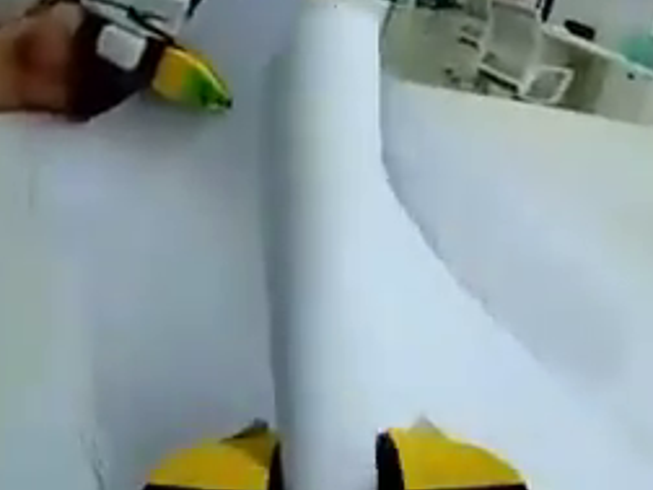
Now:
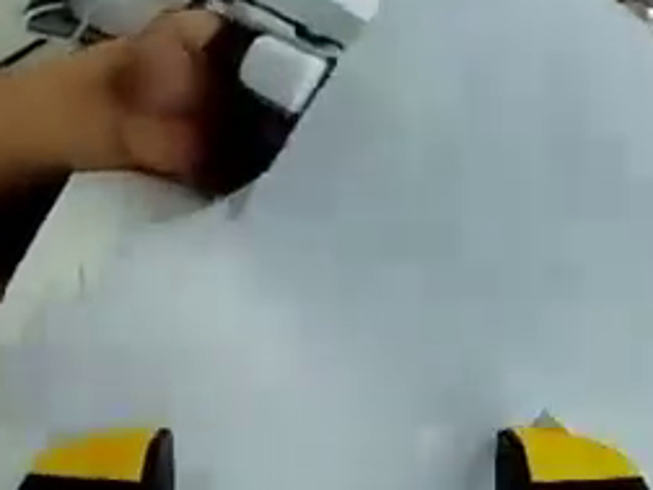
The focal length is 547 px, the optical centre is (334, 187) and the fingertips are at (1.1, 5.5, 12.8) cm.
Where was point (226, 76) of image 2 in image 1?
[87, 51]
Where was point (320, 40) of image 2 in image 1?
[144, 13]
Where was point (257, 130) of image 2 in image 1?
[114, 80]
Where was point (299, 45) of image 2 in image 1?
[134, 30]
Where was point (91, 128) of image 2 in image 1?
[3, 83]
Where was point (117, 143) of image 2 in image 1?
[20, 93]
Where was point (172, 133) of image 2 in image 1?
[57, 83]
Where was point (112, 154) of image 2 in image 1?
[17, 99]
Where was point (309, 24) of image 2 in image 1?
[139, 7]
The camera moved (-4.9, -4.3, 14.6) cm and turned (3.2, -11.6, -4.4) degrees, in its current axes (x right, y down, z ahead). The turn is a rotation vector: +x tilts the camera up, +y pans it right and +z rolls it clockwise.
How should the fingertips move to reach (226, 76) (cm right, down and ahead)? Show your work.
Same point in image 1: (87, 51)
Lens distortion: too large to triangulate
Depth ≈ 26.1 cm
Right of the camera ≈ -5.3 cm
Down from the camera ≈ -5.4 cm
From the fingertips = (right, down, depth) − fingertips = (-5.3, -5.4, 26.1) − (1.1, 5.5, 12.8) = (-6.4, -10.9, 13.3) cm
Between the fingers? no
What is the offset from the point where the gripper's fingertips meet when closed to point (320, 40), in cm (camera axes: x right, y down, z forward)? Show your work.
Same point in image 1: (144, 13)
Lens distortion: too large to triangulate
Depth ≈ 24.8 cm
Right of the camera ≈ -0.7 cm
Down from the camera ≈ -6.8 cm
From the fingertips = (right, down, depth) − fingertips = (-0.7, -6.8, 24.8) − (1.1, 5.5, 12.8) = (-1.8, -12.3, 12.0) cm
Between the fingers? no
